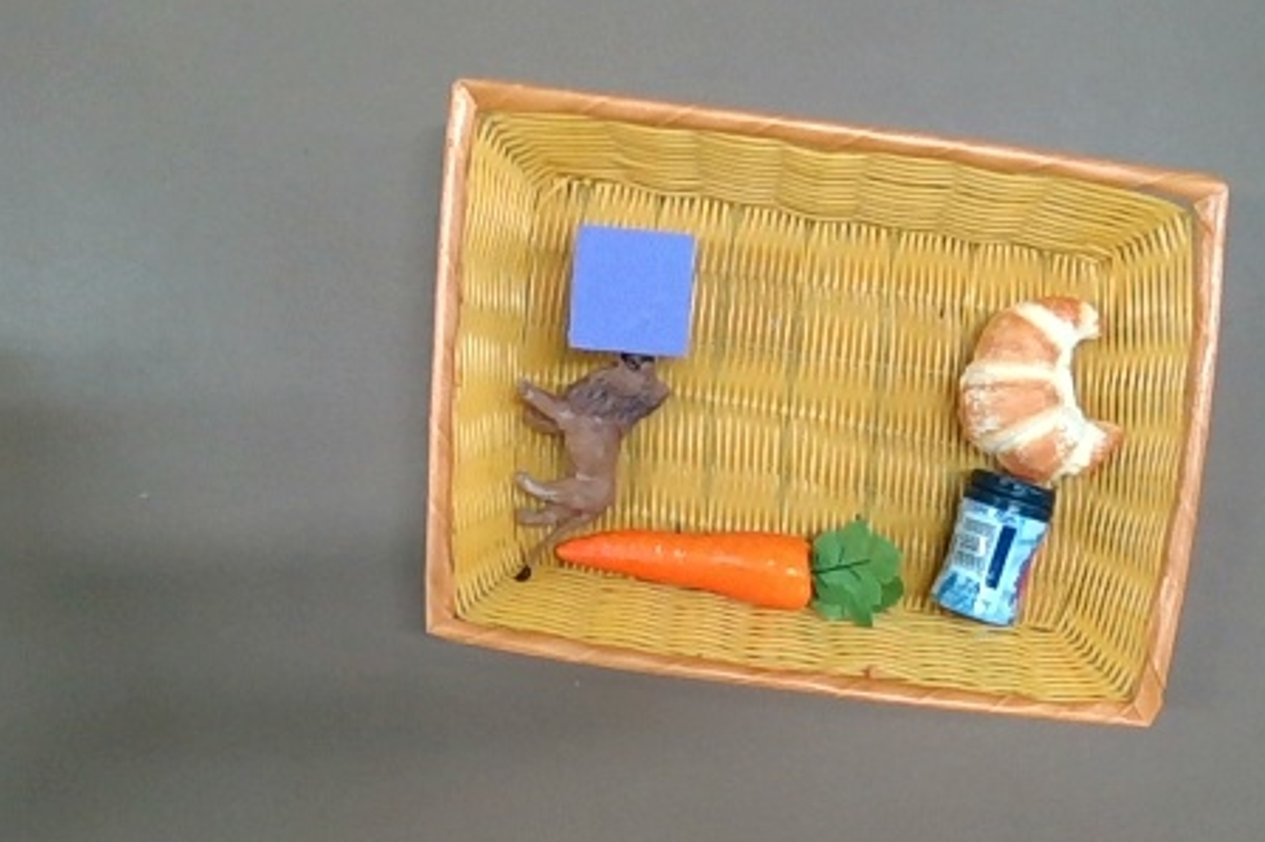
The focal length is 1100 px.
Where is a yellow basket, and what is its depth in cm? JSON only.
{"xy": [450, 371], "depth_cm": 54.2}
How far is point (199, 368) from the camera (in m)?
0.604
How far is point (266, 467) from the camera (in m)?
0.610
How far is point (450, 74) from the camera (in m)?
0.586
